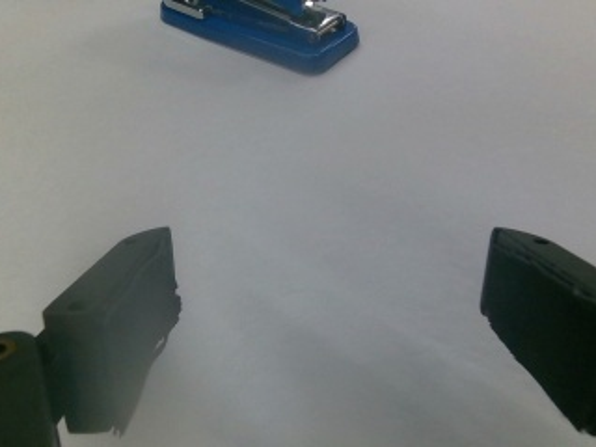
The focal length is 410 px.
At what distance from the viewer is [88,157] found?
0.189 meters

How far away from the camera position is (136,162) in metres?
0.186

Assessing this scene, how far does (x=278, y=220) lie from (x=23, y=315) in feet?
0.320

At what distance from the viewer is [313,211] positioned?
0.543 ft

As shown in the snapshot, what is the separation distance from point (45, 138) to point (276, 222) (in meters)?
0.130

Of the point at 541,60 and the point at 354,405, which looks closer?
the point at 354,405

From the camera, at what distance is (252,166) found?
18.2 centimetres

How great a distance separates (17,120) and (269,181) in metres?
0.143

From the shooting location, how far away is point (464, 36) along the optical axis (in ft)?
0.807

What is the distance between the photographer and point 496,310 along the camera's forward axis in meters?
0.090

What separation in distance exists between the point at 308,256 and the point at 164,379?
64mm

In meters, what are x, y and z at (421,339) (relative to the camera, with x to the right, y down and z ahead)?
(0.040, 0.038, 0.131)

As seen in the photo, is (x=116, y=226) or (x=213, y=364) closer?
(x=213, y=364)

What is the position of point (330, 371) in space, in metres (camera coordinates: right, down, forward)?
(0.010, 0.046, 0.125)

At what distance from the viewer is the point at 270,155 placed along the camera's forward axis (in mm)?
186

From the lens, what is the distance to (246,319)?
0.137 m

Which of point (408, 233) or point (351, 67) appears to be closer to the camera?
point (408, 233)
